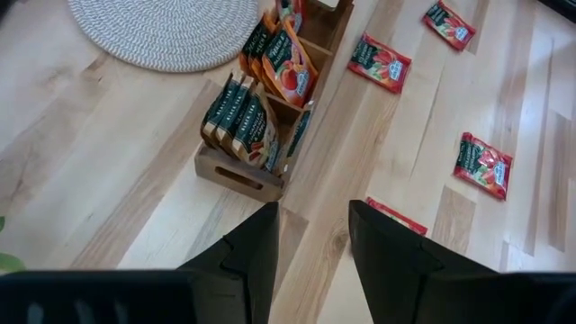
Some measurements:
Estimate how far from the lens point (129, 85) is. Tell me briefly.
Approximately 285 millimetres.
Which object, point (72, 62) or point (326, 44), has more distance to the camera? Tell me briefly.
Point (326, 44) is further away.
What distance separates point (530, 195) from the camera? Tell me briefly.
About 371 millimetres from the camera.
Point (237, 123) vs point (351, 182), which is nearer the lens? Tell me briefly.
The closer one is point (237, 123).
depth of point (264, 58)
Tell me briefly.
About 246 millimetres.
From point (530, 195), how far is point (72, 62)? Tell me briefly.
approx 545 millimetres
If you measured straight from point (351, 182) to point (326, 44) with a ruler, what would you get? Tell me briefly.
About 172 millimetres apart.
